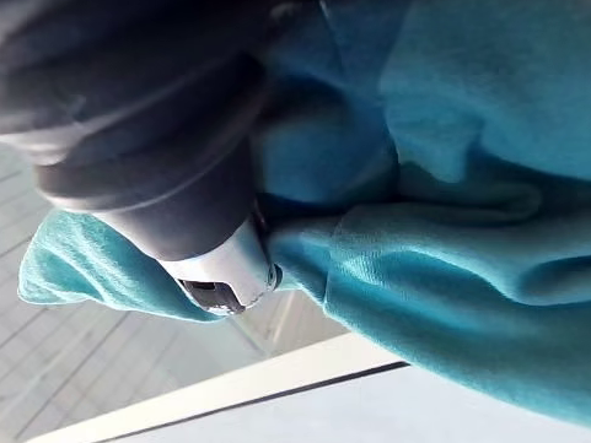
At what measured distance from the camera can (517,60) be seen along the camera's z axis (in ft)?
0.24

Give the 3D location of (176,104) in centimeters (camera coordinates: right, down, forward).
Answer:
(-2.3, -2.2, 6.9)

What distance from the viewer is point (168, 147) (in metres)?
0.07

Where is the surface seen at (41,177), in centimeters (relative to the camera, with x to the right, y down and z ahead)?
(-5.4, -1.0, 7.4)

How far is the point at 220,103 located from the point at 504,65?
0.175 feet

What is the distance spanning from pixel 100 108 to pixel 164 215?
0.03 meters

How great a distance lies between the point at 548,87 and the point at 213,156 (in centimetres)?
6.4

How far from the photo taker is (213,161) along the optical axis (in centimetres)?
7.5

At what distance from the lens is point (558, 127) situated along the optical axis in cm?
7.7

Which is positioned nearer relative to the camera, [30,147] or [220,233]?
[30,147]

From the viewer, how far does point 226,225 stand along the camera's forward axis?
9.4 cm

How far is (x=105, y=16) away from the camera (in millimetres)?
57

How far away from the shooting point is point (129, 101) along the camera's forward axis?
0.209 feet

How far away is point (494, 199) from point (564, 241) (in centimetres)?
1.6

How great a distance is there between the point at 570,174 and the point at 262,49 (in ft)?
0.23

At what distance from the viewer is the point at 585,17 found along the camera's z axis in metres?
0.07

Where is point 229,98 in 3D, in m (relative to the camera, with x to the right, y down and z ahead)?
(-0.013, -0.025, 0.074)

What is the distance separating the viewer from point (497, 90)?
0.07 meters

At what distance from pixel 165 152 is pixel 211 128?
1.0cm
